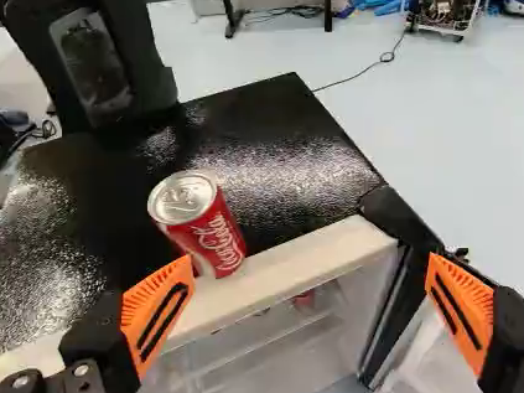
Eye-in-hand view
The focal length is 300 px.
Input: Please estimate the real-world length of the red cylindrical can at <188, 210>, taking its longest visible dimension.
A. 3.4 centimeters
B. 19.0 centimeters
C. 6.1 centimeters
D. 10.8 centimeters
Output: D
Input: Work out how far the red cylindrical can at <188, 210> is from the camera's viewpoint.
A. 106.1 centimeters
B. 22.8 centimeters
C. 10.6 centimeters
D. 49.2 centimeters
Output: B
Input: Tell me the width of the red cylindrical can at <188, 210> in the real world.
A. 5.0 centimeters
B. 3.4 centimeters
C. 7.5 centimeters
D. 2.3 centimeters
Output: A
